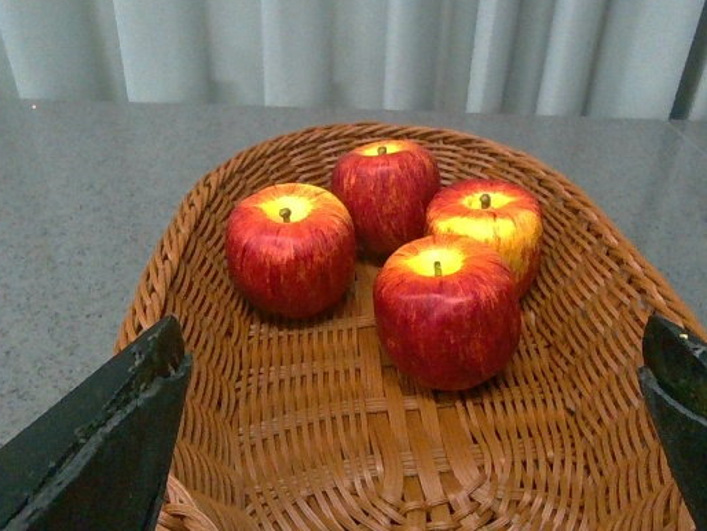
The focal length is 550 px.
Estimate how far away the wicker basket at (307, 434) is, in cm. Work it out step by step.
Actual size ≈ 23.9 cm
Opposite edges: (123, 326), (699, 326)
Size in the image = 699 - 123 = 576 px
Depth = focal length × actual size / size in the image = 550 × 23.9 / 576 = 22.8 cm
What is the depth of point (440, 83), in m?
0.66
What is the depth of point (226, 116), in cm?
61.9
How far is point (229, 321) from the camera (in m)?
0.29
